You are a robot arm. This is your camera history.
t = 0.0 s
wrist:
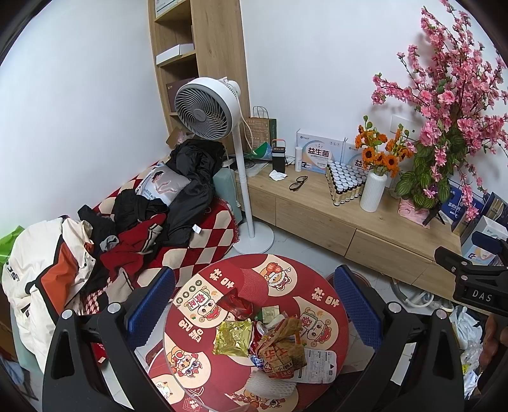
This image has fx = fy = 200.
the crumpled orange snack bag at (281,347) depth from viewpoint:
392 millimeters.
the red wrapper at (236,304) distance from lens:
542 millimeters.
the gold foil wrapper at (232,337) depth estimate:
443 millimeters.
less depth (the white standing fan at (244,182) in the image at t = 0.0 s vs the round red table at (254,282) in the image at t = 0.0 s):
The round red table.
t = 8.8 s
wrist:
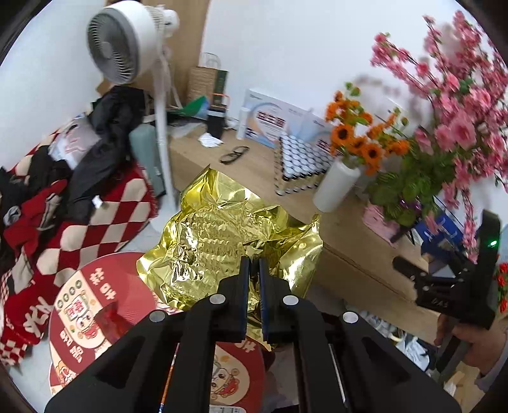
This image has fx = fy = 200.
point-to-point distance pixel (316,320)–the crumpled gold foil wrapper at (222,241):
84 millimeters.
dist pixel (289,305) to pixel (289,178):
579 millimeters.
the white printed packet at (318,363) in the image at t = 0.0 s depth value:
395 millimeters.
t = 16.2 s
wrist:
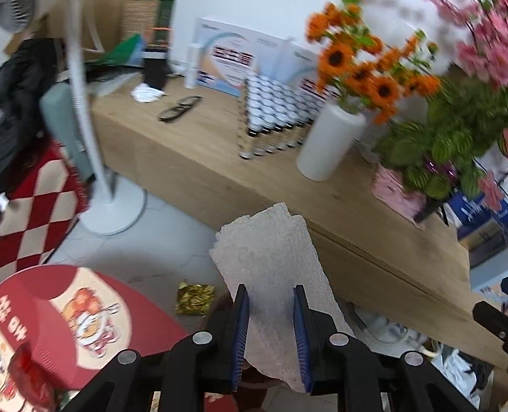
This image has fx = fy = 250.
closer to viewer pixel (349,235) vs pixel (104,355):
Pixel (104,355).
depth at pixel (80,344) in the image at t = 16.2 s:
279 millimeters.
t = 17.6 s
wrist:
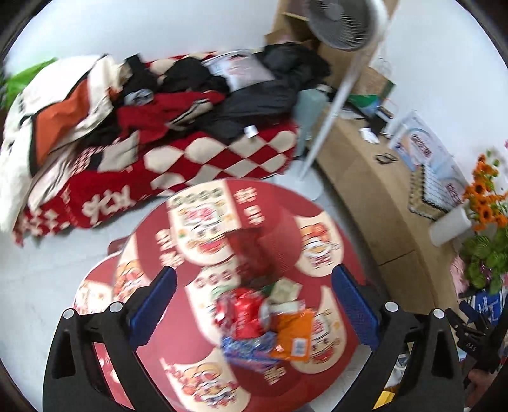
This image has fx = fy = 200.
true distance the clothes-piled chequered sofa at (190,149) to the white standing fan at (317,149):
576 millimeters.
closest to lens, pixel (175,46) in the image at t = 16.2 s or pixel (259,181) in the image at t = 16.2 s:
Pixel (259,181) in the image at t = 16.2 s.
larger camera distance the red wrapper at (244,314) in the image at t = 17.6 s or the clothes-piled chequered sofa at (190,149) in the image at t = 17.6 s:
The clothes-piled chequered sofa.
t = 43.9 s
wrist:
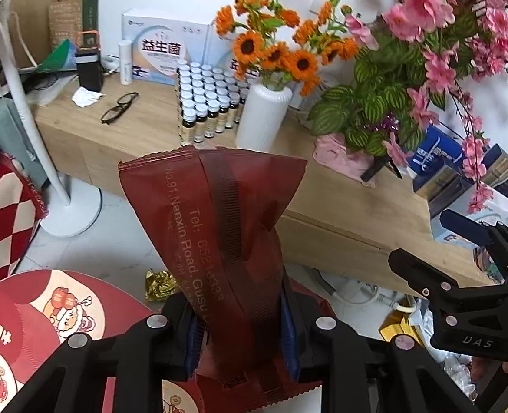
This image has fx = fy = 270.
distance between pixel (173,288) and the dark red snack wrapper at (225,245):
875 millimeters.
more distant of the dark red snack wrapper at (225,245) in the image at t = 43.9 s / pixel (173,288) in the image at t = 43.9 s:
Pixel (173,288) in the image at t = 43.9 s.
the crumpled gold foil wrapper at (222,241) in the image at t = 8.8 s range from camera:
131 millimeters.
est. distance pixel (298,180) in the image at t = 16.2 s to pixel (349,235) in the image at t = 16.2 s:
177 millimeters.
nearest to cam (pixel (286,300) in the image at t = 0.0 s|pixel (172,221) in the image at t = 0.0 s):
Pixel (286,300) in the image at t = 0.0 s.
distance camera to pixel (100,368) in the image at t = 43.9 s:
60 millimeters.
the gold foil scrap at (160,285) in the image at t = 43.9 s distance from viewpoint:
851 millimeters.
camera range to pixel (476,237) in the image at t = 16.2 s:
576 millimeters.
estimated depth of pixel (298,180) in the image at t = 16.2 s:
589 millimeters.
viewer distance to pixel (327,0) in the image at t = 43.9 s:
538 millimeters.
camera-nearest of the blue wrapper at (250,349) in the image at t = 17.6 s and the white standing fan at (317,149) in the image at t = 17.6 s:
The blue wrapper.
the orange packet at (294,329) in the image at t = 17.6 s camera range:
322 millimeters.
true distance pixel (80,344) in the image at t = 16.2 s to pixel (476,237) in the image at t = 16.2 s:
1064 millimeters.
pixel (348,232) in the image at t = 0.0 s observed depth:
834 millimeters.
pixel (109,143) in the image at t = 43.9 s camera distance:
593 millimeters.
